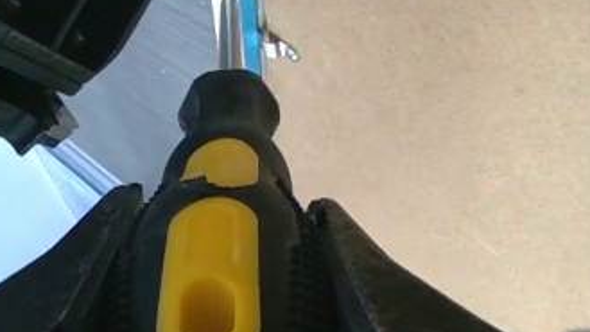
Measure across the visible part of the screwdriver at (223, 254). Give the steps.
Real span ~ 2.7 cm
Endpoints: (119, 254), (321, 254)
Span in the image = 321 - 119 = 202 px
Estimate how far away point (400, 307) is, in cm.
8.5
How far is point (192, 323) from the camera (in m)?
0.097
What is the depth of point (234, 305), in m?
0.096
